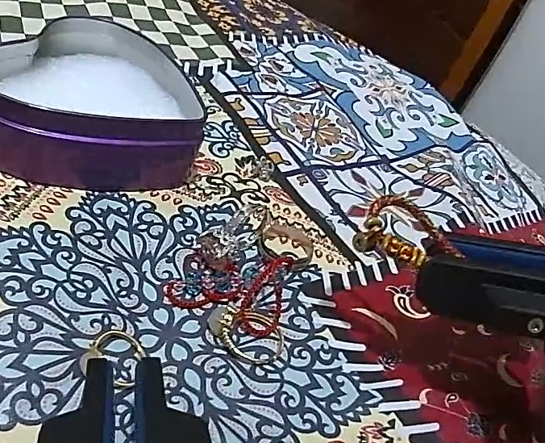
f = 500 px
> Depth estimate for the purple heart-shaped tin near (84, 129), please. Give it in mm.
168 mm
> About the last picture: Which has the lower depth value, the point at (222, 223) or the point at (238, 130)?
the point at (222, 223)
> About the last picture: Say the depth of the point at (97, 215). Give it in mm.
177 mm
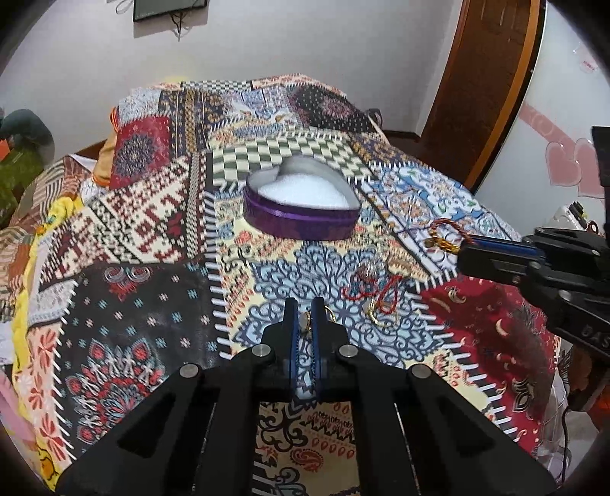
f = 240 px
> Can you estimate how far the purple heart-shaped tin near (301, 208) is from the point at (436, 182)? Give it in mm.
258 mm
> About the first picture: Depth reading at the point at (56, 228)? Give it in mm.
163 mm
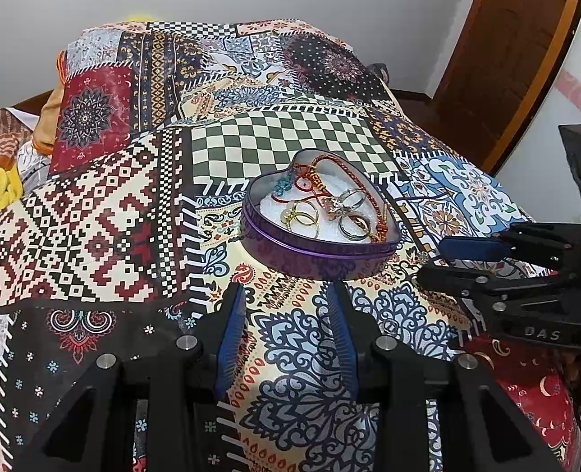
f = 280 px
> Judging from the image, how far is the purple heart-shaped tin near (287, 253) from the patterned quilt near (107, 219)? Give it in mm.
134 mm
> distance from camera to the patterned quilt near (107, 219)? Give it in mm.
170 mm
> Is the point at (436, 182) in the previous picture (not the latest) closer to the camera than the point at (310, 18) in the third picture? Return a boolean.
true
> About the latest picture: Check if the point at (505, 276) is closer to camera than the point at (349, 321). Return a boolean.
false
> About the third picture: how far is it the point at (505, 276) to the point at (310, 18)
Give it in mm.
1500 mm
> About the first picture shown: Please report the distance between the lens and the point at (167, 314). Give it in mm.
156 mm
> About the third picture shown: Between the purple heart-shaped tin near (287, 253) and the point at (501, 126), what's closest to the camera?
the purple heart-shaped tin near (287, 253)
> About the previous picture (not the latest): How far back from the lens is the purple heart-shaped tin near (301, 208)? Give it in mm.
174 mm
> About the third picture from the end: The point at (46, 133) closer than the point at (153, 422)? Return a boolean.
false
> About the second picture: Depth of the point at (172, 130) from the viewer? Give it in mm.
434 mm
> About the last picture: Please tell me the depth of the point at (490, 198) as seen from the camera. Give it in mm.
276 mm
